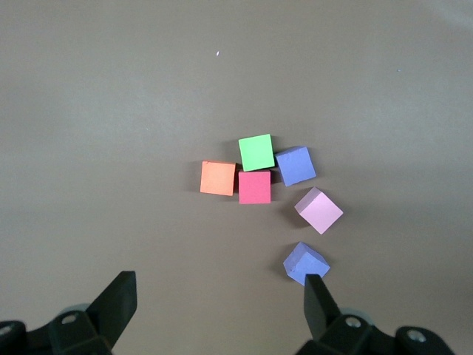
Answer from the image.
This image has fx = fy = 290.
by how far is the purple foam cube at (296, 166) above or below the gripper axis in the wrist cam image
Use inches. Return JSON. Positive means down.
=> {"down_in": -2.2}
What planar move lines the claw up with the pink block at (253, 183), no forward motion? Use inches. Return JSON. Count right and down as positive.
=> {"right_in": 1.5, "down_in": -1.0}
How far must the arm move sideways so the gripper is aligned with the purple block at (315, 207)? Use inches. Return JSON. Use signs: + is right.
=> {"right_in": 6.1}
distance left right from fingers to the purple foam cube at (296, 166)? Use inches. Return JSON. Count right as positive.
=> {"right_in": 4.6}
